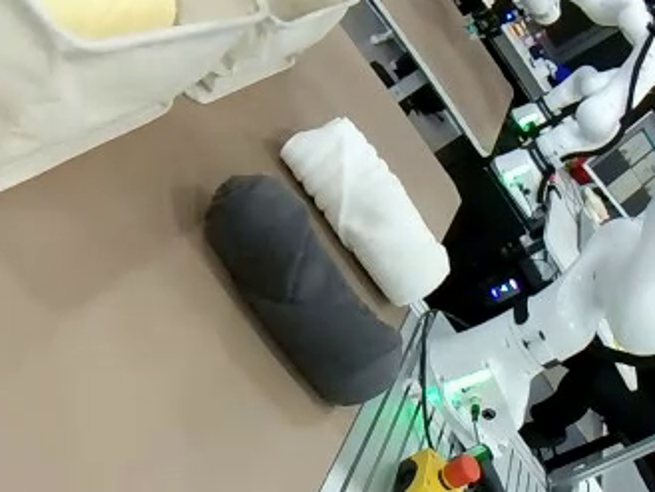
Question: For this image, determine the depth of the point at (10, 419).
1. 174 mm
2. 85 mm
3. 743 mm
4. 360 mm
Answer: 4

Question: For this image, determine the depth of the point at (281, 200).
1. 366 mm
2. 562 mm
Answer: 2

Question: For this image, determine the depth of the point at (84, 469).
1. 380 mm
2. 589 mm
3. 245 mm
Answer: 1

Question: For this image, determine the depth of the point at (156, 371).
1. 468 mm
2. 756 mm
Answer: 1

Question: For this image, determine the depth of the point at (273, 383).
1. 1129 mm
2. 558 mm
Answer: 2

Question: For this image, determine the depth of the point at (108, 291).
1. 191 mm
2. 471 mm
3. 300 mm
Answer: 2

